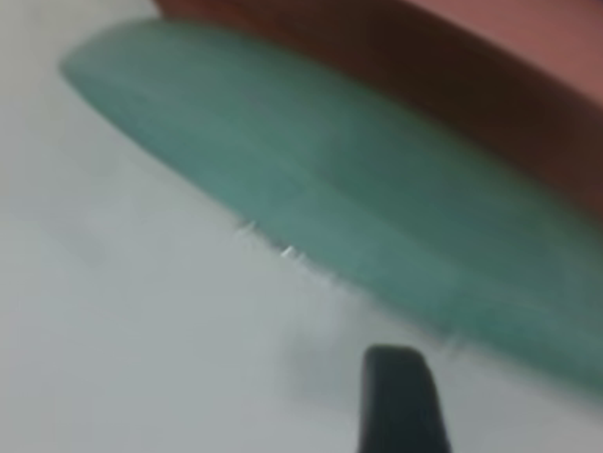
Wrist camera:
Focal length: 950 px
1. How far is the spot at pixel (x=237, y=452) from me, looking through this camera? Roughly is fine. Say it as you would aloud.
thirty-seven centimetres
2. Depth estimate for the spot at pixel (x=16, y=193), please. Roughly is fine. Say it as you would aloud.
thirty-six centimetres
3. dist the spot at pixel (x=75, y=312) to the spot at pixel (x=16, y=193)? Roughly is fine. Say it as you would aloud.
five centimetres
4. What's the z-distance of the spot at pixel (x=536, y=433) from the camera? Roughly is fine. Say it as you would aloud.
thirty-seven centimetres
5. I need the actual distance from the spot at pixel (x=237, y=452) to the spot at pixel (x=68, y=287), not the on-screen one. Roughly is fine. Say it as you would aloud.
nine centimetres
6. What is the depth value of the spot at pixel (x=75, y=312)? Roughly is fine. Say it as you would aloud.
thirty-six centimetres
